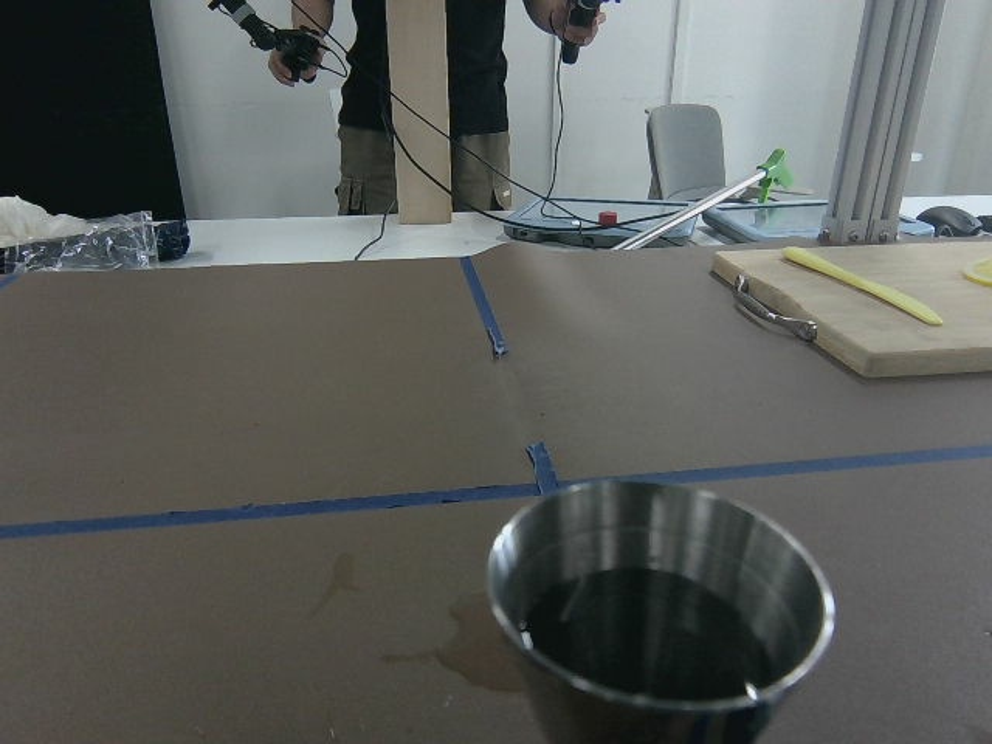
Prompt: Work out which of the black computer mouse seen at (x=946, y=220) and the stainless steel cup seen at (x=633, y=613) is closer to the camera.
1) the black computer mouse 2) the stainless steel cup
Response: 2) the stainless steel cup

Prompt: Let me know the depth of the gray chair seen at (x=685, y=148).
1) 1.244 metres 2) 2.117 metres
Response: 2) 2.117 metres

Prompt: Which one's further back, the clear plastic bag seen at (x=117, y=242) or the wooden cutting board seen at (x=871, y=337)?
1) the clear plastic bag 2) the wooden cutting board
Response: 1) the clear plastic bag

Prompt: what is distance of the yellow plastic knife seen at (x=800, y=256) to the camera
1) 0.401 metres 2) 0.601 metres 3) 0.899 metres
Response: 2) 0.601 metres

